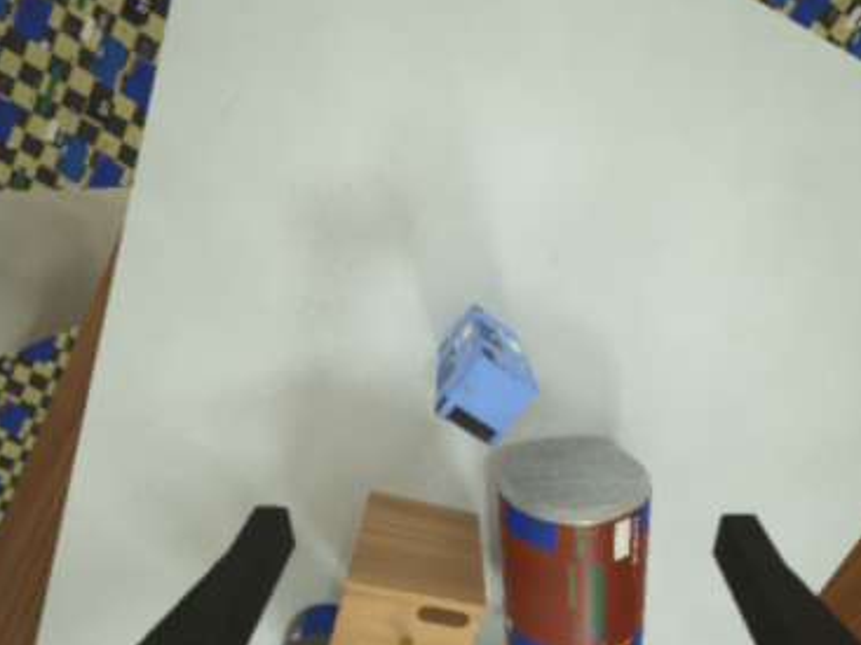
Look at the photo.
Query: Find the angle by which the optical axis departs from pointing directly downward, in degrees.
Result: 15
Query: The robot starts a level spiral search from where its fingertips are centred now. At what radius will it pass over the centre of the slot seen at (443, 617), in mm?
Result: 126
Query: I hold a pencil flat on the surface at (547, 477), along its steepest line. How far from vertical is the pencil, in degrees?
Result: 0
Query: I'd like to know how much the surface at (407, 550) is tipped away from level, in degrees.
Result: 90
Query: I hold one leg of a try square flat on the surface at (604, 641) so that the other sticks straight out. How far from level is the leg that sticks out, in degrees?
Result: 79
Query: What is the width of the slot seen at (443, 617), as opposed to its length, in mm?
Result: 9
